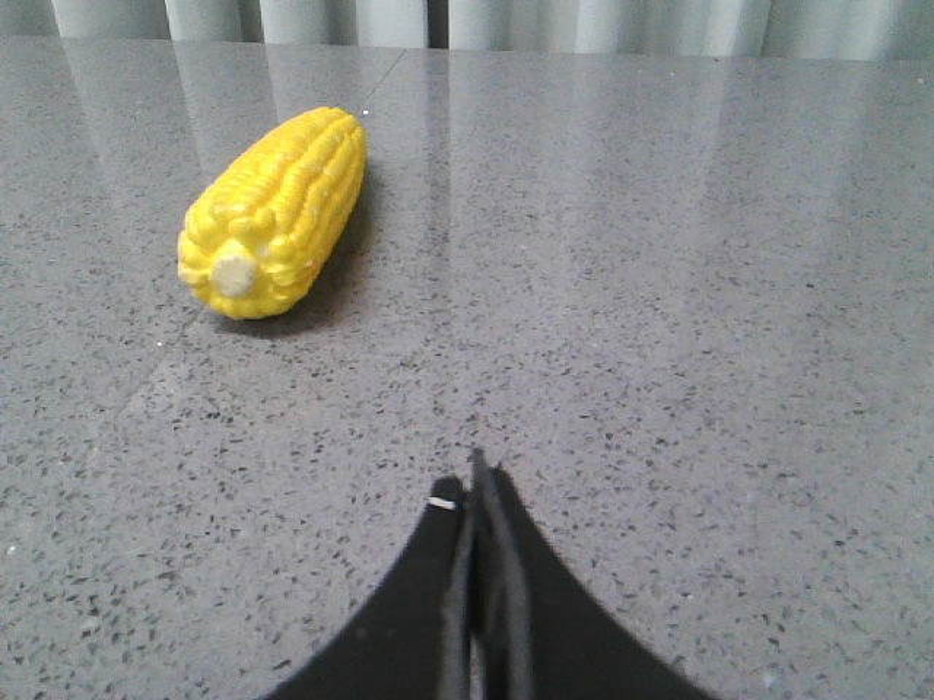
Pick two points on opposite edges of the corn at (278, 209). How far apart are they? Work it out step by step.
Real size ≈ 5.1 cm
Endpoints: (232, 163), (328, 259)
Size in pixels = sqrt((328 - 232)^2 + (259 - 163)^2) = 136 px
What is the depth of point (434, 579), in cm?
8.2
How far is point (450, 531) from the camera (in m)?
0.09
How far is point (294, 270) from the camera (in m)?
0.24
